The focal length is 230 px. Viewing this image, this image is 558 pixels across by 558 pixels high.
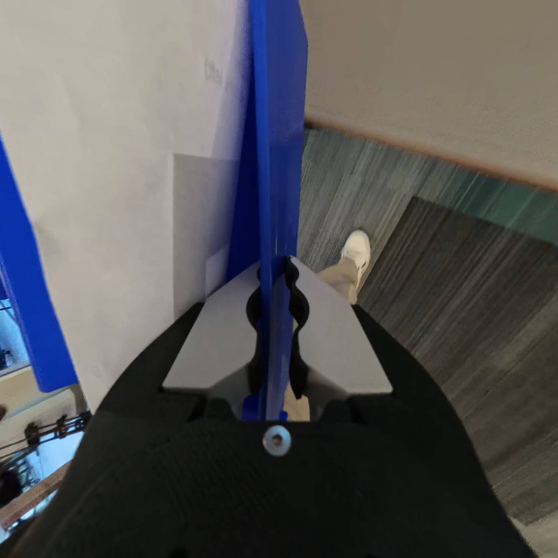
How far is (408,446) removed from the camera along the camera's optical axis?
2.04 inches

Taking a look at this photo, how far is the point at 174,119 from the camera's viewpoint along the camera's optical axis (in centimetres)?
7.1

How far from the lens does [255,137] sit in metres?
0.11

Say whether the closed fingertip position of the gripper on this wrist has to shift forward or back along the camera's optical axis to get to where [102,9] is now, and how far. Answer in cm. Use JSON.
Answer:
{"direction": "back", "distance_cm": 10.2}

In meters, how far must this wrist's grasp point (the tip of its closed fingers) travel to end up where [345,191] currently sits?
0.89

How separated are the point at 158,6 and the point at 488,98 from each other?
277 mm

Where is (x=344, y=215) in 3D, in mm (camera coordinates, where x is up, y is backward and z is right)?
(259, -953, 268)

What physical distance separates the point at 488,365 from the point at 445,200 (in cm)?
59.7

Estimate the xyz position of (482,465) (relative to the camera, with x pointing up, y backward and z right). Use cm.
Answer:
(-72.4, -90.8, 78.8)

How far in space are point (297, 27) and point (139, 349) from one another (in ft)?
0.56

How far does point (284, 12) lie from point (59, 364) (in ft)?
0.98

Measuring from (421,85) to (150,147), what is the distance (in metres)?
0.28

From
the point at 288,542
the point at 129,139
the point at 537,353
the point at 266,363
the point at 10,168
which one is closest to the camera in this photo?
the point at 288,542

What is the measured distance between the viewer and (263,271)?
102 mm

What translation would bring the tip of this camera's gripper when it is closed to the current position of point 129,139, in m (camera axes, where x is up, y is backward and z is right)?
(0.025, 0.087, -0.042)

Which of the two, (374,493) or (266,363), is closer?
(374,493)

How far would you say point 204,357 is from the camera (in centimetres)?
7.2

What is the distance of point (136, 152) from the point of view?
2.66 inches

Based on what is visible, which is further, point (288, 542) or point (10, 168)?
point (10, 168)

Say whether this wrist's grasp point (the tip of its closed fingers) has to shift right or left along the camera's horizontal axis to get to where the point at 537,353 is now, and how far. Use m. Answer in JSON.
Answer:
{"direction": "right", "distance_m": 0.833}

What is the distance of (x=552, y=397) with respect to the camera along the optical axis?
2.496 ft

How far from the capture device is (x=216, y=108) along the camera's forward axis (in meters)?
0.08

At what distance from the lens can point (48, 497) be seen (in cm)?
313.3

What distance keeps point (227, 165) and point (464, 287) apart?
98.0 cm

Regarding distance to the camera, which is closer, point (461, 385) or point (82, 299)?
point (82, 299)

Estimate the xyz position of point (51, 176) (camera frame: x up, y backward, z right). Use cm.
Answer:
(2.7, -6.2, -6.1)

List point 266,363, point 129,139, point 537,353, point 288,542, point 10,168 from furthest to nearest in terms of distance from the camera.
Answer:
point 537,353 > point 10,168 > point 266,363 > point 129,139 > point 288,542
